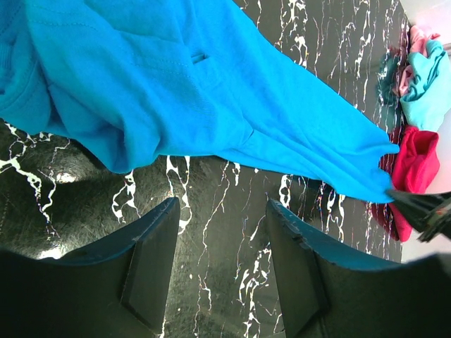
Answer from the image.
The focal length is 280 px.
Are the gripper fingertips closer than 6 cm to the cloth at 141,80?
No.

